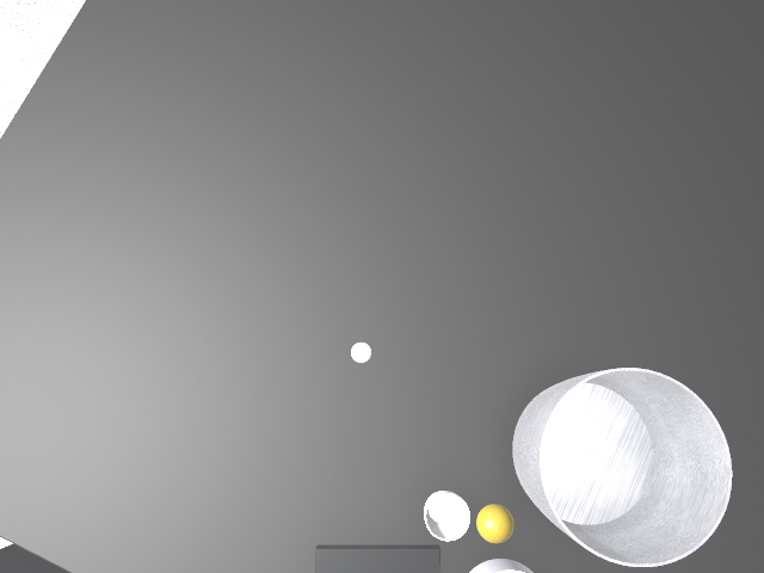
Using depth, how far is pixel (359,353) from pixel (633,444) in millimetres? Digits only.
326
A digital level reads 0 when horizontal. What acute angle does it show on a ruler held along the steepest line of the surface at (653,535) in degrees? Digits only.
88
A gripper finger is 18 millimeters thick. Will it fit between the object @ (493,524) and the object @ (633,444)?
yes
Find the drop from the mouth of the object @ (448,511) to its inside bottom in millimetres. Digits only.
51
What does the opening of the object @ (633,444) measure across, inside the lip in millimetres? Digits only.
168
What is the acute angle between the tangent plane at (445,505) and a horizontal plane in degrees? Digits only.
0
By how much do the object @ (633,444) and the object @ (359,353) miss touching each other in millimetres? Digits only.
183
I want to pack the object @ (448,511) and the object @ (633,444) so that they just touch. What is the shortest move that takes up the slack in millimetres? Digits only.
64
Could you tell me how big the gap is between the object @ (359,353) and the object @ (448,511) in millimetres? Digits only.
163
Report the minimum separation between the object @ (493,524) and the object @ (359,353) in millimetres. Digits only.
205
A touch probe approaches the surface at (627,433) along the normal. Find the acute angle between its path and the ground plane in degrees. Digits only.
90
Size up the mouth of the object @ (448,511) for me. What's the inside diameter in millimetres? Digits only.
43
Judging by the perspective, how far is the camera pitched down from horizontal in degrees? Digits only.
79
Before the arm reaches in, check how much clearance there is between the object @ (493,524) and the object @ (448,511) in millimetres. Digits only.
15
